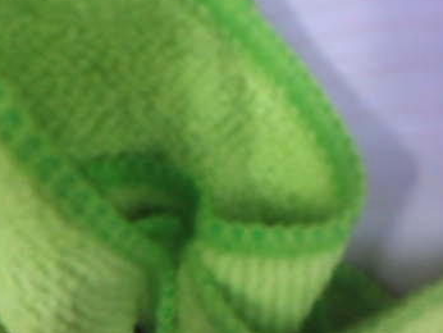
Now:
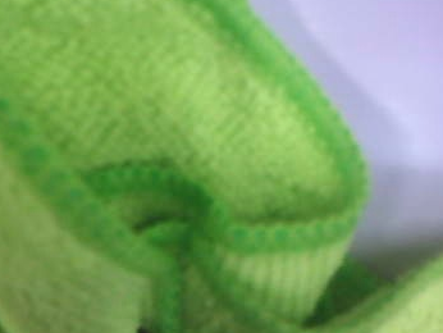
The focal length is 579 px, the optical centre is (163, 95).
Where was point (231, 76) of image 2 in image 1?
moved
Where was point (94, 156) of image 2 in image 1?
moved
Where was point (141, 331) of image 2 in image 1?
moved
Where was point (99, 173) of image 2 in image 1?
moved
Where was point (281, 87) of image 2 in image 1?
moved
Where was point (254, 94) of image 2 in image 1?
moved
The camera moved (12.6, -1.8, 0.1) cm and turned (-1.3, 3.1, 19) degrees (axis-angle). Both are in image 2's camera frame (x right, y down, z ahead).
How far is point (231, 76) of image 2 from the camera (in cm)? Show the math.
In image 1: it moved, so can't triangulate
Estimated depth ~ 10.1 cm
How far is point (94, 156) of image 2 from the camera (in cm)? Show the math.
In image 1: it moved, so can't triangulate
Estimated depth ~ 9.7 cm
